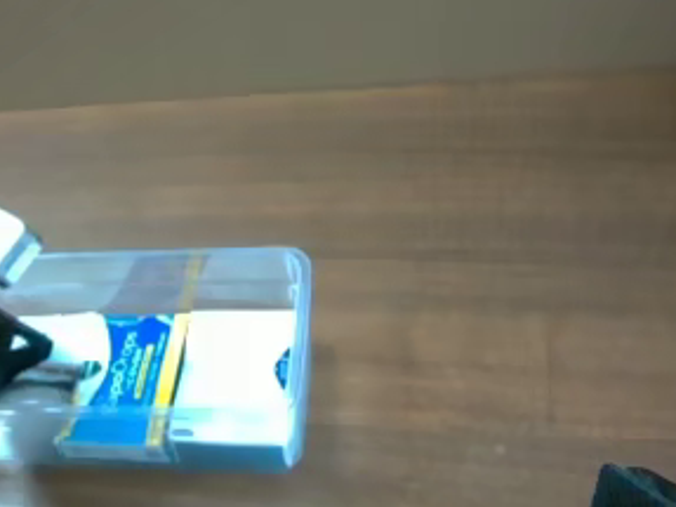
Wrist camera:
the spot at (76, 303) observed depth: 0.61m
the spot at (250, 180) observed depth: 0.73m
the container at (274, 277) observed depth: 0.55m
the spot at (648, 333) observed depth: 0.58m
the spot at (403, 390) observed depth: 0.57m
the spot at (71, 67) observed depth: 0.80m
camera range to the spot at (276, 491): 0.52m
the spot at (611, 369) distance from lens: 0.56m
